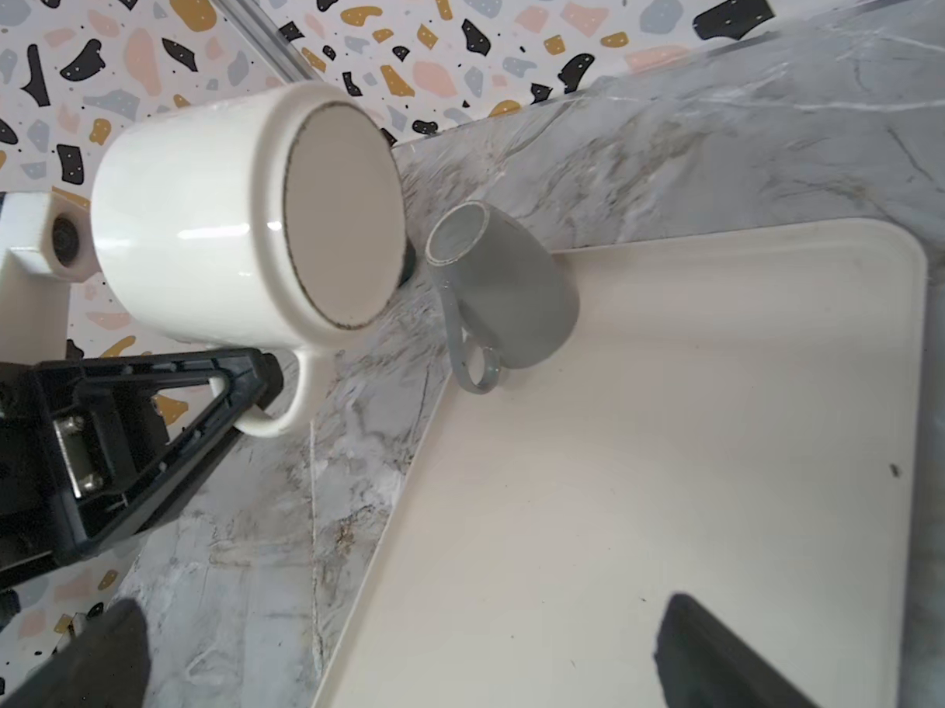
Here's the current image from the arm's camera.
What move in the plane perpendicular to the gripper's axis makes the tool tip face the white mug at pixel <246, 211> head-on (millimetres)? Answer: left by 44 mm, up by 51 mm
If the hand keeps moving straight where it points, how far until the fingertips are level with the pale grey mug at pixel <510, 299> (millimetres)? Answer: 253 mm
Sideways move to line up with the pale grey mug at pixel <510, 299>, please. Measure in millimetres. Answer: right by 67 mm
